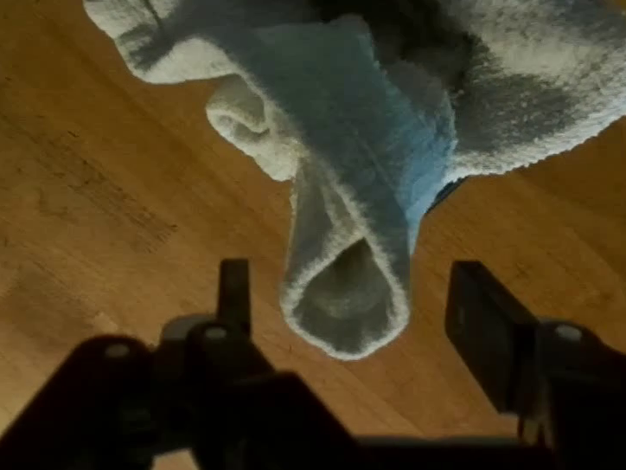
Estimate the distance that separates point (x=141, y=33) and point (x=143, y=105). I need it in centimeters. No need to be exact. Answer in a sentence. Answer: Measured in 3D, the distance from point (x=141, y=33) to point (x=143, y=105) is 15 centimeters.
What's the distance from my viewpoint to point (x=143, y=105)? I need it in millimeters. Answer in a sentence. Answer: Point (x=143, y=105) is at a depth of 344 millimeters.
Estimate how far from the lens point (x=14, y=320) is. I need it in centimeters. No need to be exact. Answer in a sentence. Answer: Measured from the camera, point (x=14, y=320) is 39 centimeters away.
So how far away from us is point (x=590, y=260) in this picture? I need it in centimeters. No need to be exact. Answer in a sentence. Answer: Relative to the camera, point (x=590, y=260) sits at a depth of 39 centimeters.
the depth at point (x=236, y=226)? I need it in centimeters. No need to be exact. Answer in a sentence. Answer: In camera coordinates, point (x=236, y=226) has a depth of 37 centimeters.
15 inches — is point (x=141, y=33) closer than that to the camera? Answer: Yes
